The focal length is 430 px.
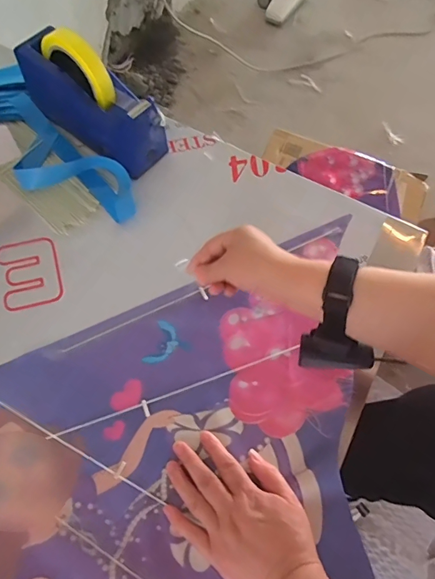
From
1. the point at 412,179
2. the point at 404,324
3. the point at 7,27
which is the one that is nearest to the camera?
the point at 404,324

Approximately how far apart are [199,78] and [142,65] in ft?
0.636

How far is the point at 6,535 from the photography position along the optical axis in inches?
16.05

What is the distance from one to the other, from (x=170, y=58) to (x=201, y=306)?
1.063 m

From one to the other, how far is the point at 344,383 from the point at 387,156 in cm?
94.3

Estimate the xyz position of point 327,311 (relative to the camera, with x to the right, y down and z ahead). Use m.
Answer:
(0.101, 0.020, 0.396)

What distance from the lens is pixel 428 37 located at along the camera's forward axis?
1.356 metres

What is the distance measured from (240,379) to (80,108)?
0.389m

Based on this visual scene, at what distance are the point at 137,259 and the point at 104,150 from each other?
15.2 centimetres

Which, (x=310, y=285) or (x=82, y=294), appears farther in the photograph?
(x=82, y=294)

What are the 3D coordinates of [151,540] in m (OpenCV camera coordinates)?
(-0.063, 0.239, 0.407)

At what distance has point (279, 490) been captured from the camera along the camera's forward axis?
0.409m

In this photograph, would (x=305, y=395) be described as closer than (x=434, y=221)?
Yes

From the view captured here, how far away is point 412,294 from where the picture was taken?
358 mm

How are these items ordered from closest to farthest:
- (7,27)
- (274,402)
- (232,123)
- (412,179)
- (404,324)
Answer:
(404,324)
(274,402)
(7,27)
(412,179)
(232,123)

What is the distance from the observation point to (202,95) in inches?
48.90

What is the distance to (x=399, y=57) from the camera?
4.310 feet

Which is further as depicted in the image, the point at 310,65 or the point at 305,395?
the point at 310,65

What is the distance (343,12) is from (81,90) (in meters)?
1.185

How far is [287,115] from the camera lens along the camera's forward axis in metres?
1.243

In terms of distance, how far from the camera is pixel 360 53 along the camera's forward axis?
1334 mm

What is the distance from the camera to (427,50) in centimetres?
133.7

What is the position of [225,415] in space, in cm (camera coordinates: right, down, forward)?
(0.9, 13.6, 46.1)
